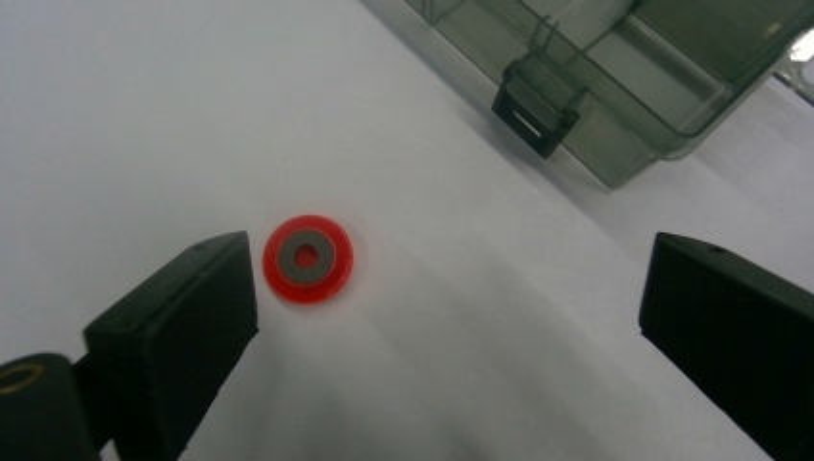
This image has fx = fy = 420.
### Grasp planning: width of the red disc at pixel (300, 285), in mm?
Around 28 mm.

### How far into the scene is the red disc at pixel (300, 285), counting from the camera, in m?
Around 0.130 m.

